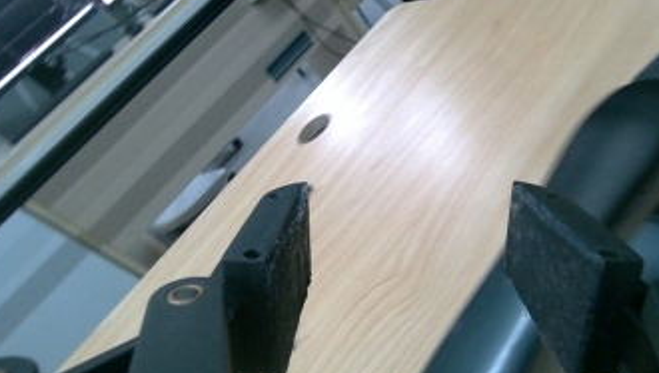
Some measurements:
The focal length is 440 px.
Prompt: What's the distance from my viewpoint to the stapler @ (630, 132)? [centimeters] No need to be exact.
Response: 14

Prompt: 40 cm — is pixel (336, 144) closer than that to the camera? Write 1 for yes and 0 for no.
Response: 0

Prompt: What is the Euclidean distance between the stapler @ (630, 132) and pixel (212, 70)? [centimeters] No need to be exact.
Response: 151

